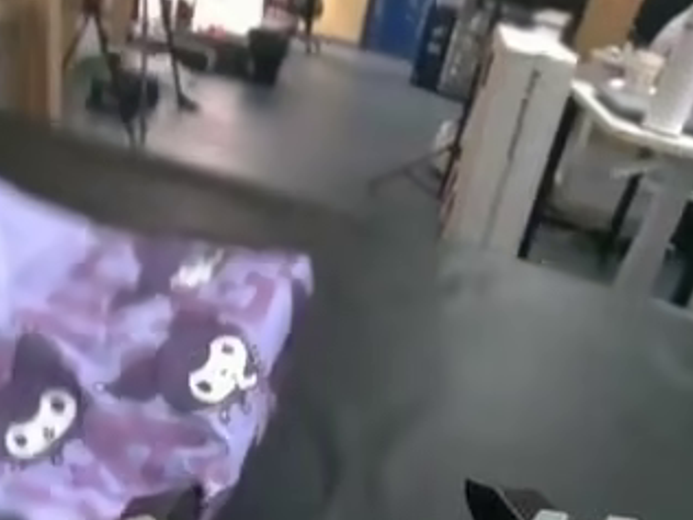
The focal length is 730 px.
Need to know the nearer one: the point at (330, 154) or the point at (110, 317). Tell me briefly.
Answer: The point at (110, 317) is nearer.
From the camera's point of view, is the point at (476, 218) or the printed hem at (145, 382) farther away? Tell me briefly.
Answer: The point at (476, 218) is the more distant one.
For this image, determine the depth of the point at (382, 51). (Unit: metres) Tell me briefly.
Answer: Somewhere near 7.02 meters.
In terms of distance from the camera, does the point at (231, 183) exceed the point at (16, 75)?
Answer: No
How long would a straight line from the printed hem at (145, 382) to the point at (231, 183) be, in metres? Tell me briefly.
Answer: I get 0.34 meters.
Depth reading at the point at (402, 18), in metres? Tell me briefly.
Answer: Estimated at 6.91 meters.
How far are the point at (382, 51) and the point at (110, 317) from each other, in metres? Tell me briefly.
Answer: Just about 7.05 meters.
